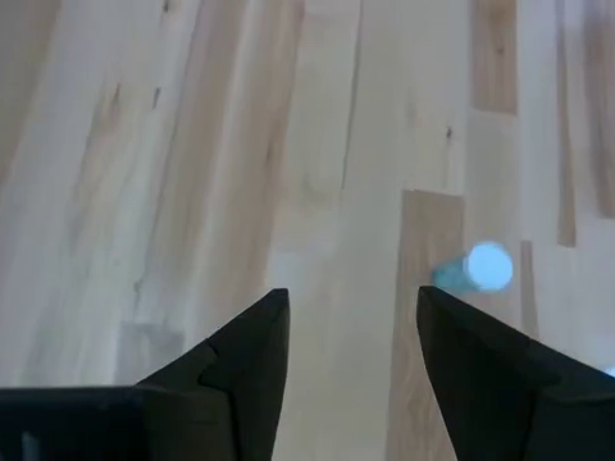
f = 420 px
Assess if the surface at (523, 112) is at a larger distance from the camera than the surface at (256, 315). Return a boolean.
true
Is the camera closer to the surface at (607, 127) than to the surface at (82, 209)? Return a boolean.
false
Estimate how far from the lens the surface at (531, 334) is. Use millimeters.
281
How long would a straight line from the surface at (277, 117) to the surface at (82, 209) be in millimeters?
146
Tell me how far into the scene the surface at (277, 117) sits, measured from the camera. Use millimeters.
304
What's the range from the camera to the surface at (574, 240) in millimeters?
303
